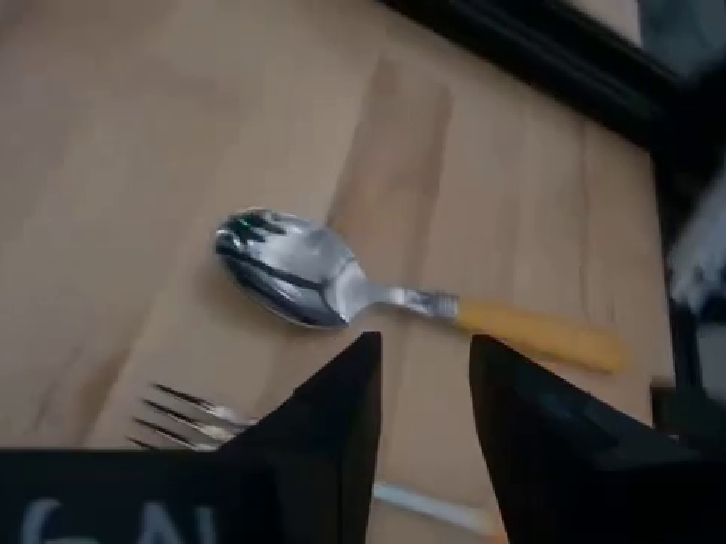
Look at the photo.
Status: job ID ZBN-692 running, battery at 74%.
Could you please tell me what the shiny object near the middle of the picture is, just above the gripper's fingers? A spoon with a yellow handle
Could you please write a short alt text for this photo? A spoon with a yellow handle and a fork lie on a wooden surface in front of a black gripper.
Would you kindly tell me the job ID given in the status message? ZBN-692
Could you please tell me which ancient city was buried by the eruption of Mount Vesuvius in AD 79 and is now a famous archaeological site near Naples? The Roman city of Pompeii was buried by the eruption of Mount Vesuvius in AD 79.
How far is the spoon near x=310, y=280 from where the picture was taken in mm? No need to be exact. 170
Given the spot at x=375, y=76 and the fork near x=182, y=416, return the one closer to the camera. fork near x=182, y=416
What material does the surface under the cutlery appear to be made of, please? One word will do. Wood
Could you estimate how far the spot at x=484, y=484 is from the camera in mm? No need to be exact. 185
